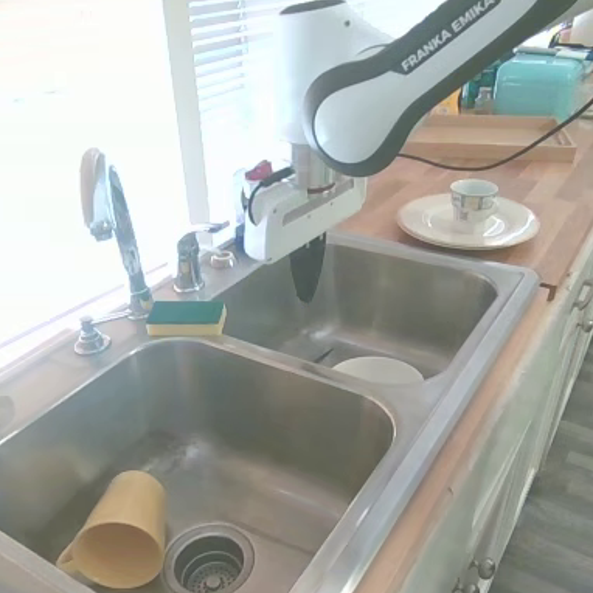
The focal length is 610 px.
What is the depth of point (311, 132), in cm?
55.0
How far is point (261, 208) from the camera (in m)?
0.656
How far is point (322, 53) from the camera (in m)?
0.595
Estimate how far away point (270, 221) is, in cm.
65.9
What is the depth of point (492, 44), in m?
0.469
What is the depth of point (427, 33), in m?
0.478
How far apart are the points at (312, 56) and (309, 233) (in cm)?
19.8
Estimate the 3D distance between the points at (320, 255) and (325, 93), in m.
0.272
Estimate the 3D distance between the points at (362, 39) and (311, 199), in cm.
17.8
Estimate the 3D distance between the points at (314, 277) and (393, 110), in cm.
30.1
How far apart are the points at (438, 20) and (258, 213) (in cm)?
26.3
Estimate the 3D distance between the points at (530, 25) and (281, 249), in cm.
33.1
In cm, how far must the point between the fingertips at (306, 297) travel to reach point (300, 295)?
1.0
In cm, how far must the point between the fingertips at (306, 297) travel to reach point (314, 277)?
3.7
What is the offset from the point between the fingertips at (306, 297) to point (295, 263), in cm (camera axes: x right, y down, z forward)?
-1.4, -4.0, -4.4
